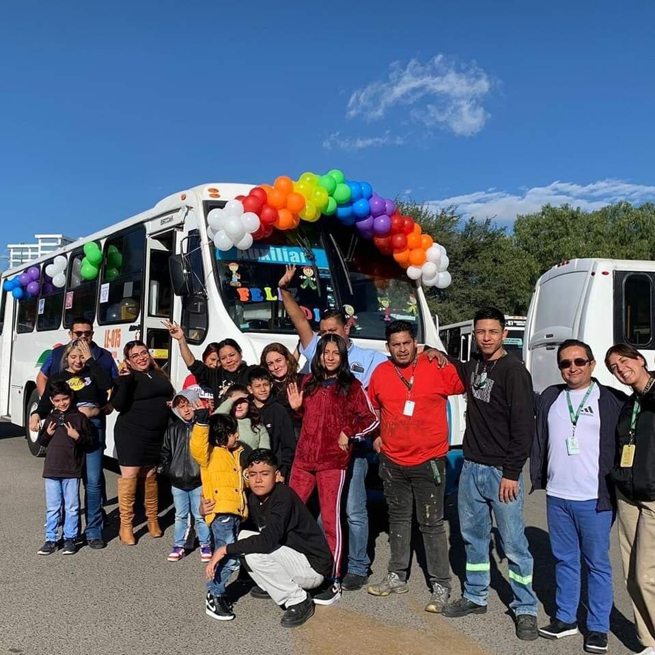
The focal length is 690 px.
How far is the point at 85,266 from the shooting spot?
30.2 ft

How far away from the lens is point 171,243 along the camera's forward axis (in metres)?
7.57

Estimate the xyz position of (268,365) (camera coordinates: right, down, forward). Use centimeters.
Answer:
(-46, 29, 532)

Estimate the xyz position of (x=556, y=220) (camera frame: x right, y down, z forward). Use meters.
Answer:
(10.37, -4.83, 31.23)

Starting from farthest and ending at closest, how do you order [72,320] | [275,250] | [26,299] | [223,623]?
[26,299], [72,320], [275,250], [223,623]

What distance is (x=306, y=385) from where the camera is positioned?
4.92 metres

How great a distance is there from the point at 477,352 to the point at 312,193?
2.65 metres

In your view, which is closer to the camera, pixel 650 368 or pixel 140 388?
pixel 140 388

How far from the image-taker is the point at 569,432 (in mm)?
4113

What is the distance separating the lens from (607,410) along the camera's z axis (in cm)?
404

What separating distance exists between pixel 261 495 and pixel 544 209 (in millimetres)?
29966

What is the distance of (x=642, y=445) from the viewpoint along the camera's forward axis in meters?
3.79

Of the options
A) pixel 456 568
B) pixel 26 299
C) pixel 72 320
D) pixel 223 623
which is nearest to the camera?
pixel 223 623

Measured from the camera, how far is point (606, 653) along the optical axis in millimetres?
3941

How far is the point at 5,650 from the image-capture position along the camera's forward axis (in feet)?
12.7

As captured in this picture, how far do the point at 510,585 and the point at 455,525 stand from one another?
7.02 feet

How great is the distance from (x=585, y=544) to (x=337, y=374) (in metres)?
1.88

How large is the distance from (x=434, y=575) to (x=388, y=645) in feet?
2.35

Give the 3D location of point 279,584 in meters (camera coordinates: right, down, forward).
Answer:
(-0.31, 1.63, 4.39)

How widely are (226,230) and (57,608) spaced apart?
3310 mm

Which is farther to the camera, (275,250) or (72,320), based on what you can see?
(72,320)

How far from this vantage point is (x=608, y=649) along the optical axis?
4000mm

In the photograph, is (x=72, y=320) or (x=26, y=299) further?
(x=26, y=299)
